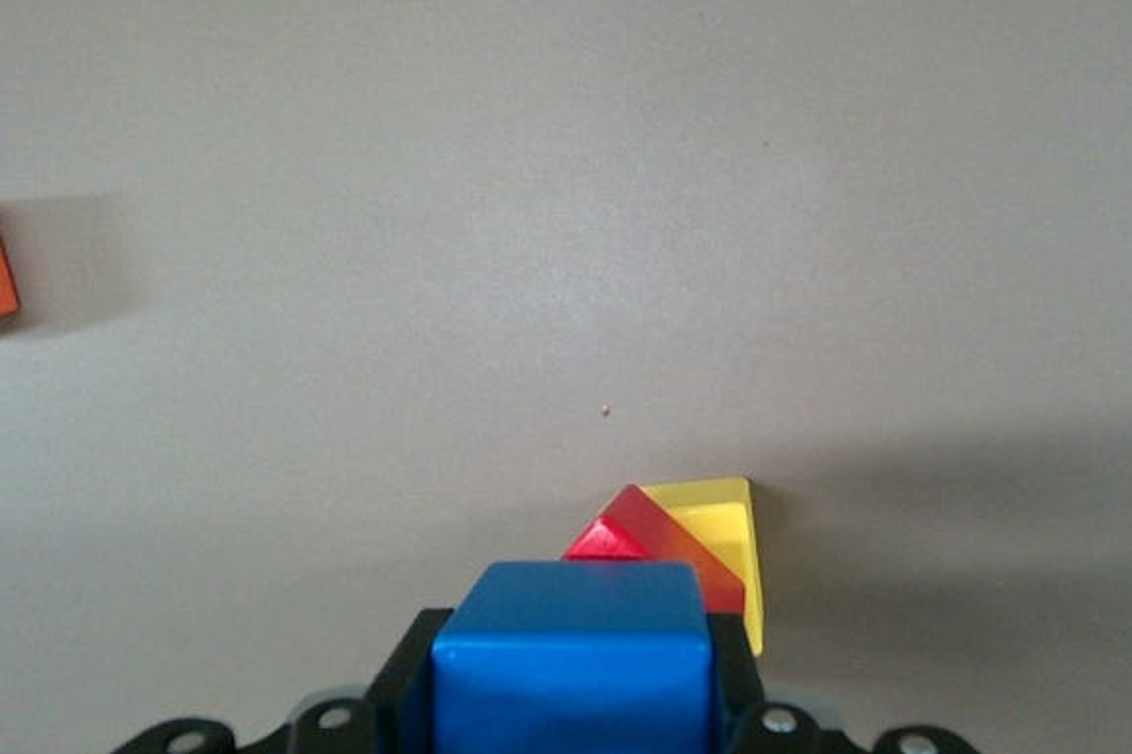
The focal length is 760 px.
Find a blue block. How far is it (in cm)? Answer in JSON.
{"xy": [571, 664], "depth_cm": 13.1}
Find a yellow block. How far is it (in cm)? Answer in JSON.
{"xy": [715, 506], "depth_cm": 24.8}
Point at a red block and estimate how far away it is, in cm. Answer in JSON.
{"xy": [632, 530], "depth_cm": 21.5}
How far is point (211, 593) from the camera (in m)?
0.314
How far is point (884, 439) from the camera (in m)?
0.273
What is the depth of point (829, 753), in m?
0.113
